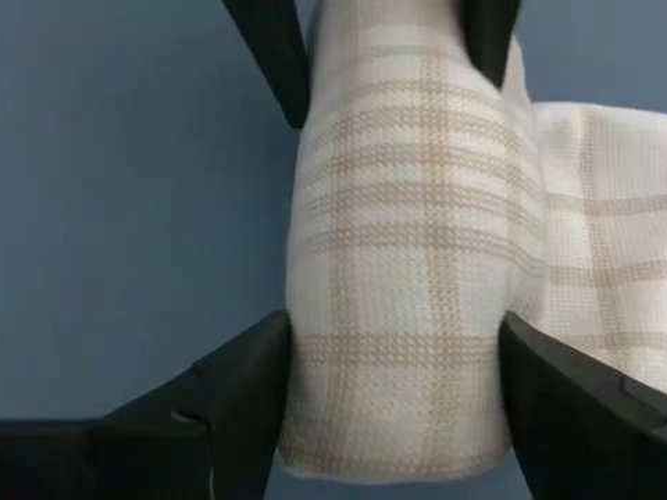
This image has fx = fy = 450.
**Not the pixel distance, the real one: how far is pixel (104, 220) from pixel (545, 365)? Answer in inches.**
4.7 in.

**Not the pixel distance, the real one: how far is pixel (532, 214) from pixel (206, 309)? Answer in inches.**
3.6 in.

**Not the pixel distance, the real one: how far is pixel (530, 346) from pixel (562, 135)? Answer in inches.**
4.0 in.

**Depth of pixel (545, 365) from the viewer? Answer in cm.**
7.8 cm.

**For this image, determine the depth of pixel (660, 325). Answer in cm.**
13.5 cm.

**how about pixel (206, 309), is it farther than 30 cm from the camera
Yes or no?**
No.

